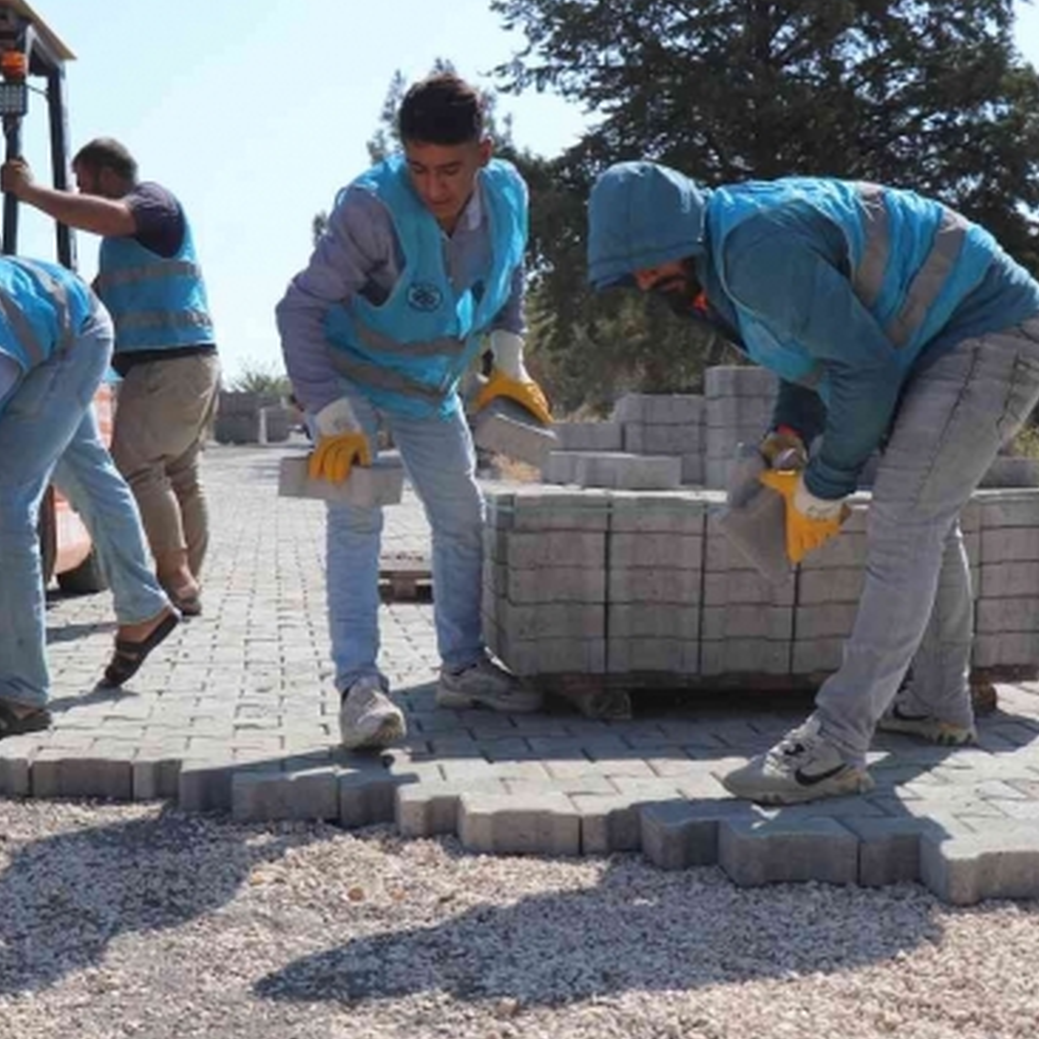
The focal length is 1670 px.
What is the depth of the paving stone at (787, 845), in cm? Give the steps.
Opposite edges: (717, 849), (858, 849)
Real size ≈ 31.8 cm
Size in the image = 858 - 717 = 141 px
Distance from the camera = focal length · real size / size in the image = 1670 · 31.8 / 141 = 376.6 cm
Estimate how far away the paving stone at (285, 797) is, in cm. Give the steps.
Opposite edges: (230, 794), (339, 794)
Real size ≈ 27.9 cm
Size in the image = 339 - 230 = 109 px
Distance from the camera = focal length · real size / size in the image = 1670 · 27.9 / 109 = 427.5 cm
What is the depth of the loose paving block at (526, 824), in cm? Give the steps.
Opposite edges: (457, 824), (580, 824)
Real size ≈ 29.6 cm
Size in the image = 580 - 457 = 123 px
Distance from the camera = focal length · real size / size in the image = 1670 · 29.6 / 123 = 401.9 cm
